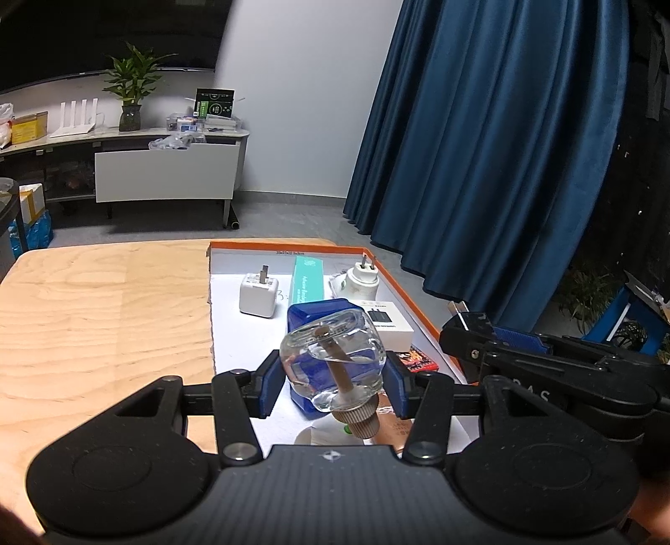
Assess if the point at x=112, y=270 is at a larger distance from the camera than the point at x=178, y=49. Return JSON. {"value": false}
The point at x=464, y=201 vs the point at x=513, y=358, which is nearer the lens? Return JSON. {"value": "point at x=513, y=358"}
Estimate how far the point at x=276, y=110 lies from the point at x=178, y=49 in the physical scene. [m] Return JSON. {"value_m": 0.634}
Who's closer to the camera, the point at x=309, y=172 or the point at x=276, y=110? Return JSON. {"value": "point at x=276, y=110"}
What depth does the camera see the point at x=436, y=318 at, in m? Return JSON. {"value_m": 1.145}
